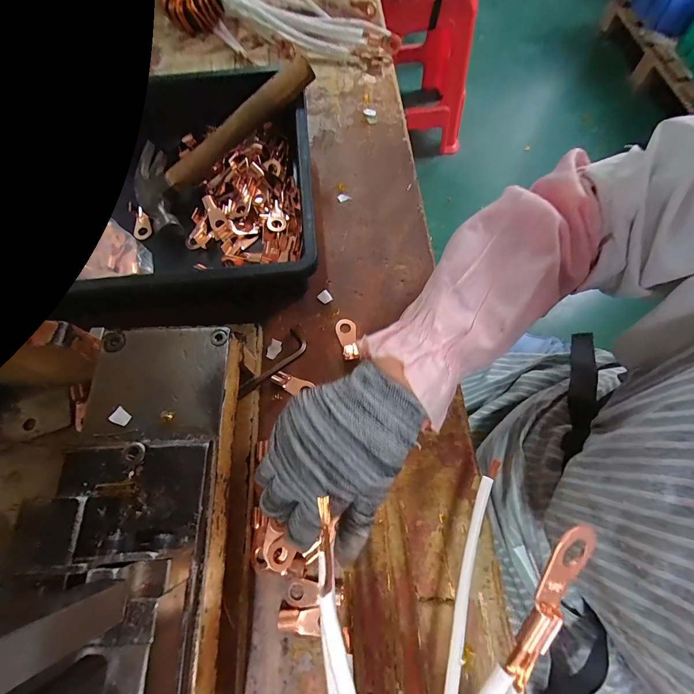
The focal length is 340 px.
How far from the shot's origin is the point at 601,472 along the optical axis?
0.757ft

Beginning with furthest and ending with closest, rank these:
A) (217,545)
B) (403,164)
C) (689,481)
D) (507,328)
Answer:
(403,164) → (507,328) → (217,545) → (689,481)

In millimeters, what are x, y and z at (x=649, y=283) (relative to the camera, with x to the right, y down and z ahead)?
(194, -41, 220)

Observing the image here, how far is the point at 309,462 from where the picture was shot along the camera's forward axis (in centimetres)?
20.3

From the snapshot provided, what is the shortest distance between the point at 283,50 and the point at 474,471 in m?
0.566

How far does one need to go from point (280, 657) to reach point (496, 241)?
1.073ft

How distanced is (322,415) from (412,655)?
18.1 cm

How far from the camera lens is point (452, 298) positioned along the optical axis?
234mm

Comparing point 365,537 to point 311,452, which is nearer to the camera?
point 311,452

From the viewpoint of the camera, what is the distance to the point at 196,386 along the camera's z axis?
0.218 m

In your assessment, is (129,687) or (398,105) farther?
(398,105)

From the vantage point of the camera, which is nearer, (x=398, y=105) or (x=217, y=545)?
(x=217, y=545)

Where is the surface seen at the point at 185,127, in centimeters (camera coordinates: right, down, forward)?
(-19.7, -26.6, 41.6)

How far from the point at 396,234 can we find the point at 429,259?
1.71 inches

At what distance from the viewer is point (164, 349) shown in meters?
0.225

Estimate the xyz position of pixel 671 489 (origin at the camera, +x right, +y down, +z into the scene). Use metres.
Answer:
(0.164, 0.072, 0.173)

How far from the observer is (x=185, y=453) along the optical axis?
19.4 cm

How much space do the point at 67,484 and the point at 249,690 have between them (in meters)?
0.185

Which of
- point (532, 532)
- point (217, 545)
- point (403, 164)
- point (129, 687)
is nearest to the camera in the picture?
point (129, 687)

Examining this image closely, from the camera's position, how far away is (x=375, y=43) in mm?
463

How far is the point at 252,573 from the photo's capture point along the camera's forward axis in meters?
0.252

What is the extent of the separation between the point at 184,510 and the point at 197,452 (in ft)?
0.097

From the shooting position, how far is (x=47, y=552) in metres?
0.149
